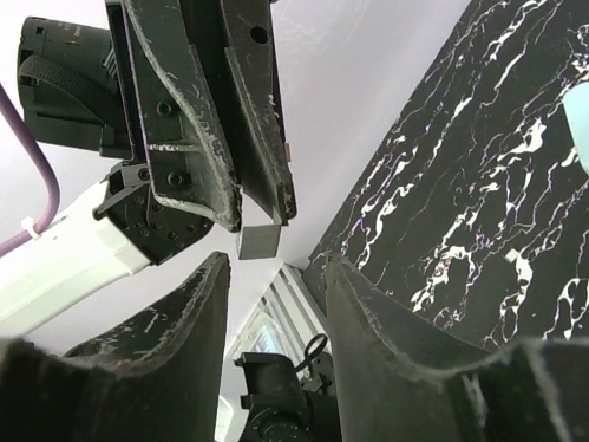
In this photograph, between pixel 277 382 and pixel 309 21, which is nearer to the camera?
pixel 277 382

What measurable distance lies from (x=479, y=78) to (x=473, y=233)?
0.21 m

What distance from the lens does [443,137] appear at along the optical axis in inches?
23.08

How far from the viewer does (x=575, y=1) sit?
49.4cm

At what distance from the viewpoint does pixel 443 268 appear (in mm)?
508

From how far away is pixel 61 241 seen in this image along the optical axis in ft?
1.01

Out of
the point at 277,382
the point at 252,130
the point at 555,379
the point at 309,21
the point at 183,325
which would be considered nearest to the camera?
the point at 555,379

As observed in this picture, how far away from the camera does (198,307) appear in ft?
0.32

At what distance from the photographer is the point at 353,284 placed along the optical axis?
0.11 m

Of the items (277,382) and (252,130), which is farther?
(277,382)

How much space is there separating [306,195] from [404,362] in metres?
0.69

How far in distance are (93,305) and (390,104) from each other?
56.4 cm

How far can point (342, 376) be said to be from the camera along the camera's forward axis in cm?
10.8

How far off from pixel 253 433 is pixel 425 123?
0.44 metres

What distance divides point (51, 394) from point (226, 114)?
0.530ft

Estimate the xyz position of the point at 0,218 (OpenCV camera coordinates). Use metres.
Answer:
(-0.427, -0.004, 0.657)

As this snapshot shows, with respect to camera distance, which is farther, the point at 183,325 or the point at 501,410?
the point at 183,325

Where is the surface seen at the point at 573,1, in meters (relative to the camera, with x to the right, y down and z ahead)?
(0.303, -0.238, 0.497)

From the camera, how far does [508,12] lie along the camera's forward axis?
575 millimetres

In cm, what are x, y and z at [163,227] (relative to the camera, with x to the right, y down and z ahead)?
(-8.6, 0.4, 30.3)

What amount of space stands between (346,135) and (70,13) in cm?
41.6

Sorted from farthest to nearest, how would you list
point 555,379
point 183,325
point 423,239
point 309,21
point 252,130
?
1. point 309,21
2. point 423,239
3. point 252,130
4. point 183,325
5. point 555,379

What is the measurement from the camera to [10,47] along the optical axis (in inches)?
21.99
